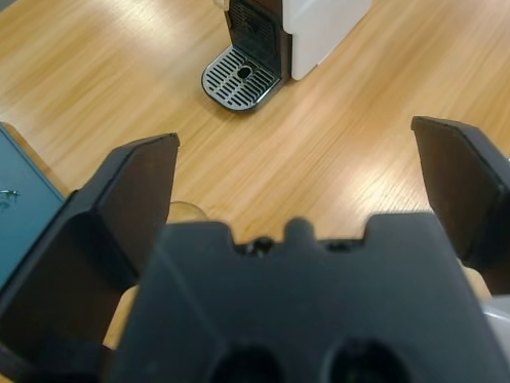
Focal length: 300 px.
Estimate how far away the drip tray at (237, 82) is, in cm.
38.8
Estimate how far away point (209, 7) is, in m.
0.450
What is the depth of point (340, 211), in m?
0.356
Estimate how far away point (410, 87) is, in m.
0.414
